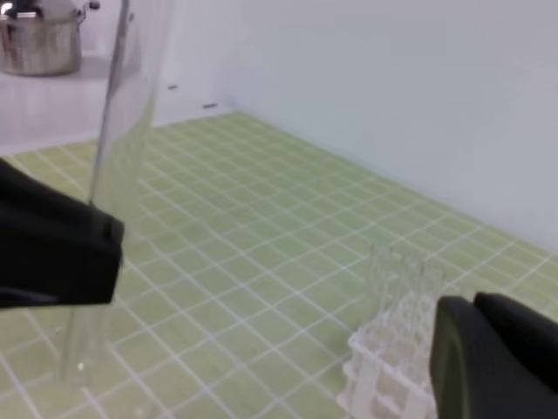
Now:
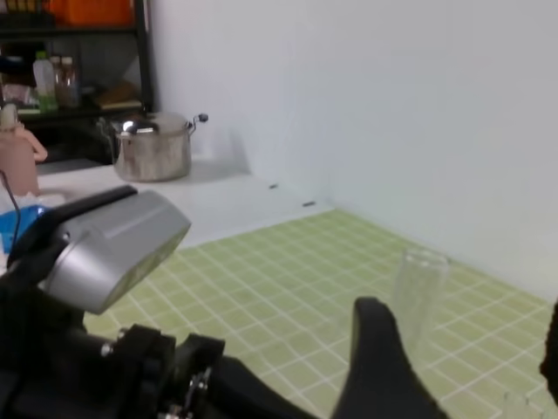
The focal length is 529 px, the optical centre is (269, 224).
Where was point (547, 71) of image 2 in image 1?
out of view
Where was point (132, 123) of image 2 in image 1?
[11, 5]
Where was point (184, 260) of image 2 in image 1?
[72, 154]
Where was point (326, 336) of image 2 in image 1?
[221, 225]
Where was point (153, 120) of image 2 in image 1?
[37, 3]
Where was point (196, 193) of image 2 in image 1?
[87, 89]
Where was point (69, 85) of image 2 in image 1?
out of view
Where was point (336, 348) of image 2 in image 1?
[230, 236]
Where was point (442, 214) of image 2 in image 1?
[339, 114]
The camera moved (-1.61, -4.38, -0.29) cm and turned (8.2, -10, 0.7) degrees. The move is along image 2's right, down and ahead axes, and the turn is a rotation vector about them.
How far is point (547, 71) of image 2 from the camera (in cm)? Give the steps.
Same point in image 1: out of view, so can't triangulate
Depth by eye: about 70.8 cm
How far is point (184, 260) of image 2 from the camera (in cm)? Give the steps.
Same point in image 1: (72, 154)
Lens distortion: small
Corrected for the turn = (72, 154) rotated by (-8.2, 10, -0.7) degrees = (173, 234)
Parallax in y = 234 - 260 = -26 px
Pixels from centre = 234 - 224 = 10 px
Depth = (focal length * move down - pixels from centre * move ahead) / parallax = (529 * (-4.38) - 10 * (-0.29)) / (-26) = (-2317.02 - (-2.9)) / (-26) = -2314.12 / (-26) = 89.0 cm
